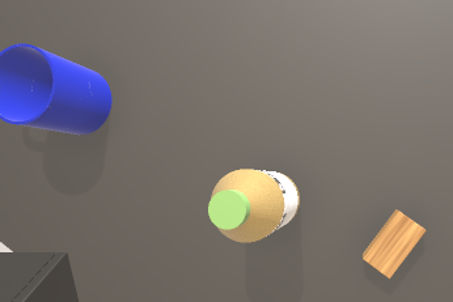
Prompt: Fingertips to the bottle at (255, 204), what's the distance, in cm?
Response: approx. 22.0 cm

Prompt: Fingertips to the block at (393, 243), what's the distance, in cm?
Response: approx. 32.6 cm

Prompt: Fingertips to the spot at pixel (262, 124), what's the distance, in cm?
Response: approx. 37.2 cm

